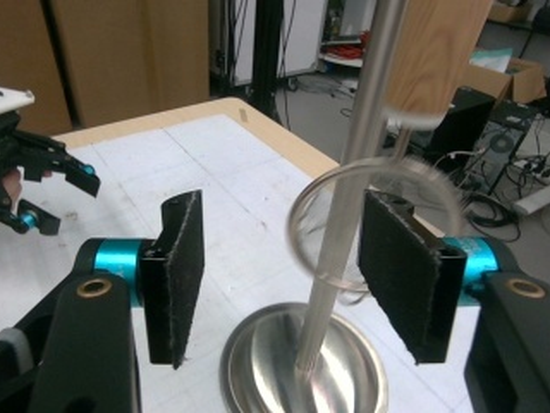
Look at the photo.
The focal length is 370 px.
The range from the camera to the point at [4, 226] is 0.44 m.
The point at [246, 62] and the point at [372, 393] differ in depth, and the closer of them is the point at [372, 393].
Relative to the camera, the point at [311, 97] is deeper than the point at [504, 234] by 0.99 m.
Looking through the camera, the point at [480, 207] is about 1.70 m away.
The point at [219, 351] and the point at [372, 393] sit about 0.14 m from each other.
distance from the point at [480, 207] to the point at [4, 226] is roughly 1.76 m
